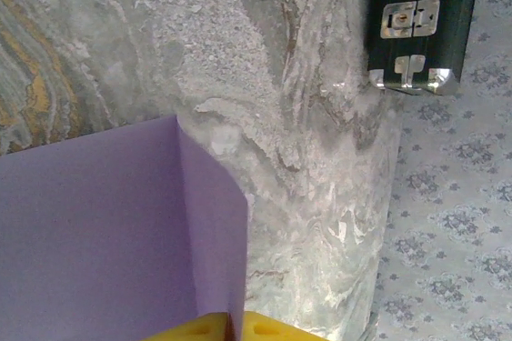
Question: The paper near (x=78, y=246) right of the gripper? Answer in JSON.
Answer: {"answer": false}

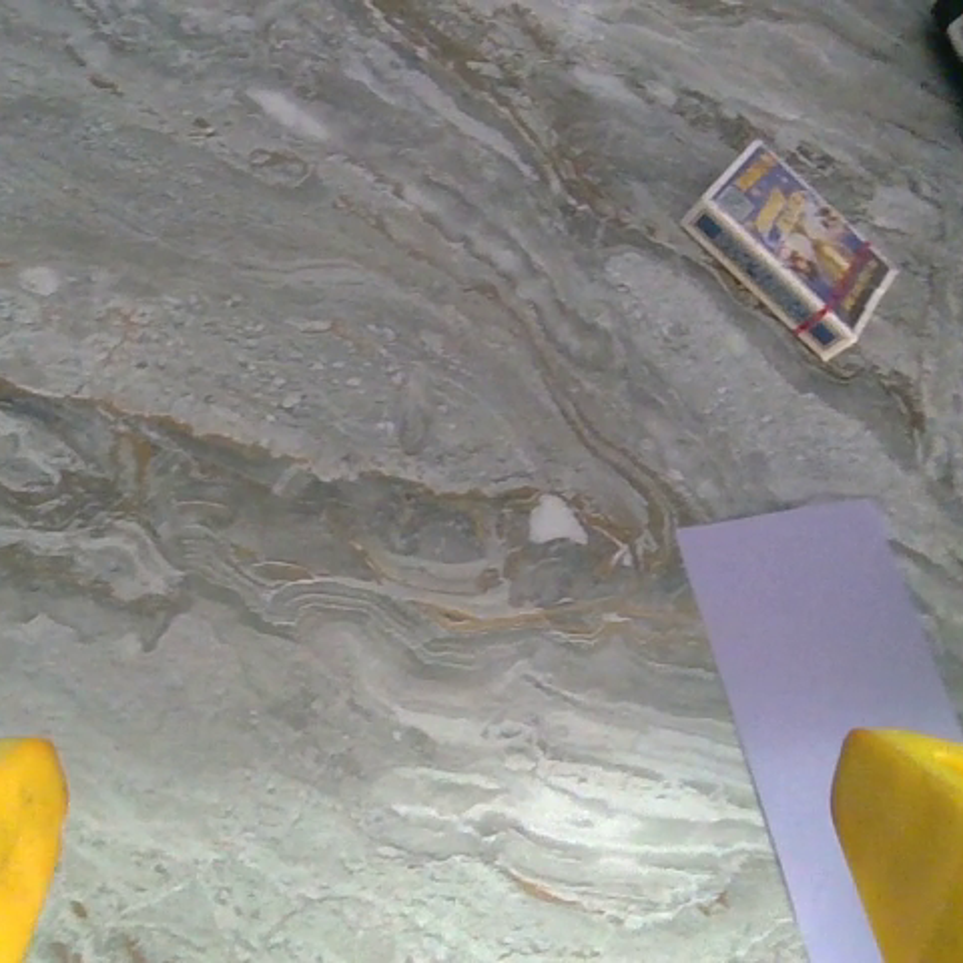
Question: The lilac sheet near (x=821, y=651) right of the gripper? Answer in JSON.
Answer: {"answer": true}

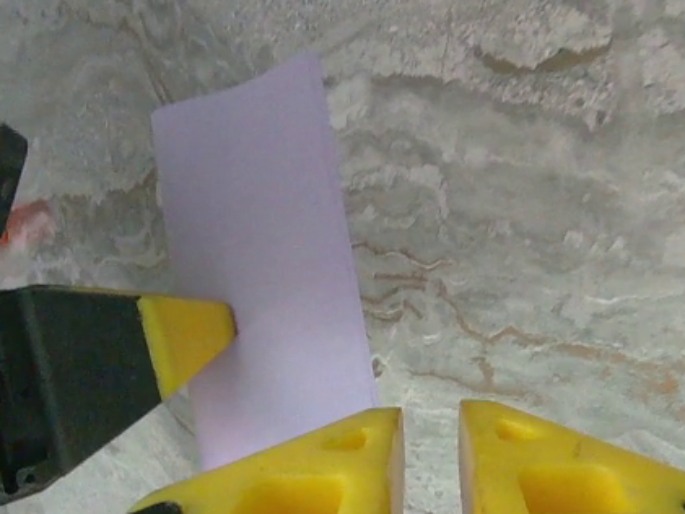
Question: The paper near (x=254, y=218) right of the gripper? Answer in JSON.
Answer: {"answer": false}

